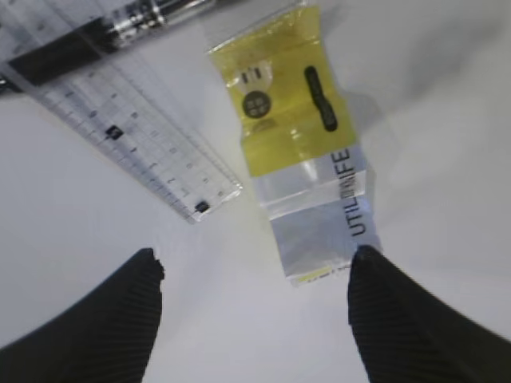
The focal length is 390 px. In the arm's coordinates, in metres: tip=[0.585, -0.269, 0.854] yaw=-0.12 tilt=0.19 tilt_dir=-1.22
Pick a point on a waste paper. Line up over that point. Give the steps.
Waste paper: pixel (303, 151)
Going straight down, the gripper lands at: (239, 163)
Offset right in the picture: about 0.021 m
Offset up in the picture: about 0.020 m
Picture right, in the arm's axes = (cos(yaw), sin(yaw)) = (cos(-0.12), sin(-0.12)) = (0.993, -0.120)
Picture up, in the arm's axes = (-sin(yaw), cos(yaw)) = (0.120, 0.993)
Move = offset right * picture right + offset up * picture up = 0.021 * (0.993, -0.120) + 0.020 * (0.120, 0.993) = (0.023, 0.017) m
New position = tip + move = (0.585, -0.269) + (0.023, 0.017) = (0.608, -0.252) m
Distance to move = sqrt(0.023^2 + 0.017^2) = 0.029 m
Lined up already (within 0.02 m)? 0.029 >= 0.02, so no
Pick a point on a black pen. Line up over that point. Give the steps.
Black pen: pixel (89, 43)
Going straight down, the gripper lands at: (239, 163)
Offset right in the picture: about -0.050 m
Offset up in the picture: about 0.051 m
Picture right, in the arm's axes = (cos(yaw), sin(yaw)) = (cos(-0.12), sin(-0.12)) = (0.993, -0.120)
Picture up, in the arm's axes = (-sin(yaw), cos(yaw)) = (0.120, 0.993)
Move = offset right * picture right + offset up * picture up = -0.050 * (0.993, -0.120) + 0.051 * (0.120, 0.993) = (-0.044, 0.057) m
New position = tip + move = (0.585, -0.269) + (-0.044, 0.057) = (0.541, -0.212) m
Distance to move = sqrt((-0.044)^2 + 0.057^2) = 0.072 m
Lined up already (within 0.02 m)? 0.072 >= 0.02, so no
